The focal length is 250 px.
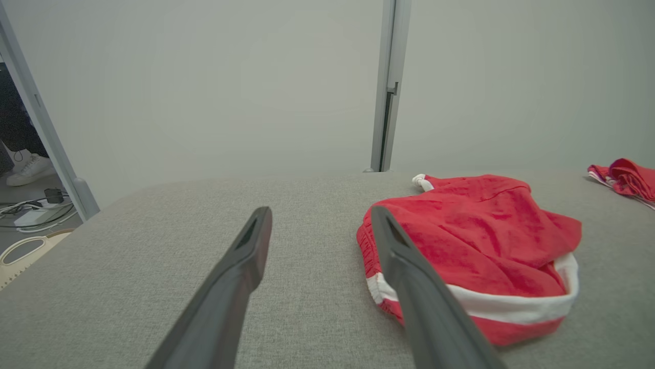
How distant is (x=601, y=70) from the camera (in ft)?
2.235

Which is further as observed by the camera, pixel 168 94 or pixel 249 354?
pixel 168 94

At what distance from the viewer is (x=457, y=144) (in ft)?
2.581

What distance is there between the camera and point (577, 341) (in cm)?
18.8

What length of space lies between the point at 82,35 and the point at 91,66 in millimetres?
75

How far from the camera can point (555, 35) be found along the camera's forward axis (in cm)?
64.0

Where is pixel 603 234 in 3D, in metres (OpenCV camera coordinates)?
(0.343, 0.047, 0.294)

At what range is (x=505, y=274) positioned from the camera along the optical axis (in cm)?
18.8

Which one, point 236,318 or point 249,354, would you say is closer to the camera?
point 236,318

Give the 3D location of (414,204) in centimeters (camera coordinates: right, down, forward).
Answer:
(10.1, 1.0, 28.8)

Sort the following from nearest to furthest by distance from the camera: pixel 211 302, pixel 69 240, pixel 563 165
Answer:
1. pixel 211 302
2. pixel 69 240
3. pixel 563 165

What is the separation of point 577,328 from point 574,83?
849 millimetres

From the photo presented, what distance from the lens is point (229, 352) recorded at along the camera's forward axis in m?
0.063

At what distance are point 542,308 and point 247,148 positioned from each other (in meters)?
0.769

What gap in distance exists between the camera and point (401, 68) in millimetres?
683

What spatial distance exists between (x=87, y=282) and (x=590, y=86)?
47.46 inches

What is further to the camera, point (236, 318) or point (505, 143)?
point (505, 143)

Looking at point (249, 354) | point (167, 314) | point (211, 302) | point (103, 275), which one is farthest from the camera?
point (103, 275)

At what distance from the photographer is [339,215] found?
13.44 inches

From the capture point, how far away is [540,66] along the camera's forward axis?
26.69 inches

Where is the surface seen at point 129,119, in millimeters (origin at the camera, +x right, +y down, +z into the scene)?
(-583, -227, 727)

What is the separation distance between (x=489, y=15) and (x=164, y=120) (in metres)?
0.934

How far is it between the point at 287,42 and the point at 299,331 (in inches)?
26.96
